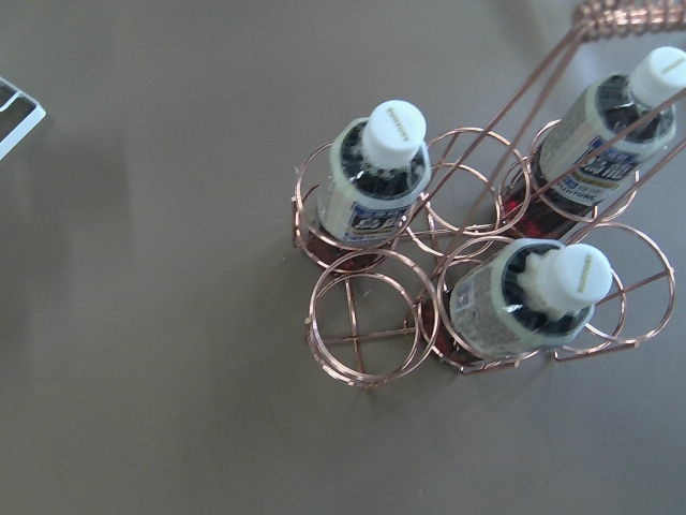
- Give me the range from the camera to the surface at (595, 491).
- 41.8 cm
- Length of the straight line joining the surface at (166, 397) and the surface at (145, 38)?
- 36.0 cm
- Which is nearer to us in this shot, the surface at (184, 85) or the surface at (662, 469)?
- the surface at (662, 469)
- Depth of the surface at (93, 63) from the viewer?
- 49.6 cm
